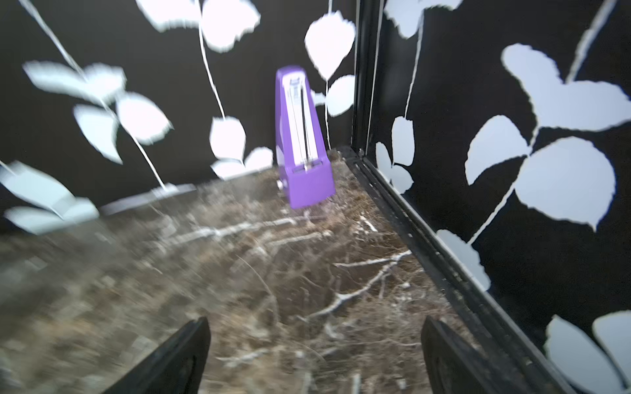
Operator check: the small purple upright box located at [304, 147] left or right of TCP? I'm going with left.
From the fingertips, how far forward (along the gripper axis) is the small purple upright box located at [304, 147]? 11.2 inches or so.
